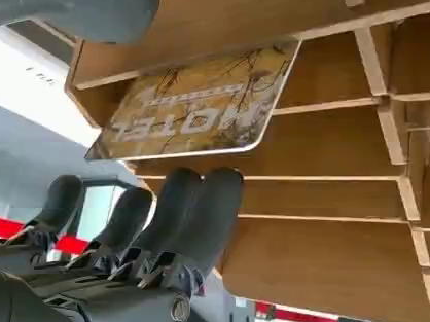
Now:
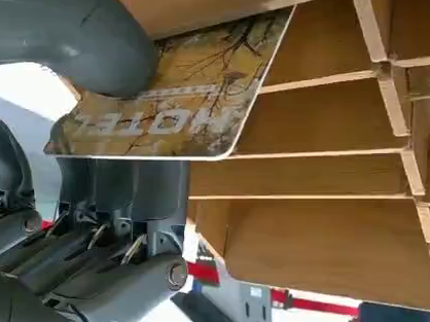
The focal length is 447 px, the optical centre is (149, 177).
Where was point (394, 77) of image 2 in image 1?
[393, 109]
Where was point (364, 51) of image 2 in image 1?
[366, 85]
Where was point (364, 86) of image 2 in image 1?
[366, 116]
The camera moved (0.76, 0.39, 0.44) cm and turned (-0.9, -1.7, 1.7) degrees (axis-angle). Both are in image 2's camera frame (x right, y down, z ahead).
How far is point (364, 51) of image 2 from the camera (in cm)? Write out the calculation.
Match in image 1: (366, 85)
Lens distortion: small
Corrected for the turn = (366, 85) rotated by (0.9, 1.7, -1.7) degrees = (380, 69)
Disparity in y = 69 − 51 = 18 px
Pixels from centre = 69 − 177 = -108 px
Depth = (focal length × move down − pixels from centre × move ahead) ÷ disparity = (447 × 0.39 − (-108) × 0.44) ÷ 18 = (174.33 − (-47.52)) ÷ 18 = 221.85 ÷ 18 = 12.3 cm
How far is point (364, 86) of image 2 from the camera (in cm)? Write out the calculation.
Match in image 1: (366, 116)
Lens distortion: small
Corrected for the turn = (366, 116) rotated by (0.9, 1.7, -1.7) degrees = (381, 101)
Disparity in x = 381 − 364 = 17 px
Pixels from centre = 381 − 149 = 232 px
Depth = (focal length × move right − pixels from centre × move ahead) ÷ disparity = (447 × 0.76 − 232 × 0.44) ÷ 17 = (339.72 − 102.08) ÷ 17 = 237.64 ÷ 17 = 14.0 cm
